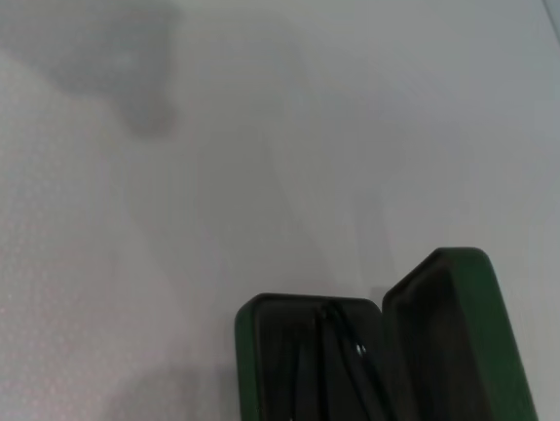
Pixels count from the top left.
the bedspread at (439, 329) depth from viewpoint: not visible
case position in the image: (297, 361)
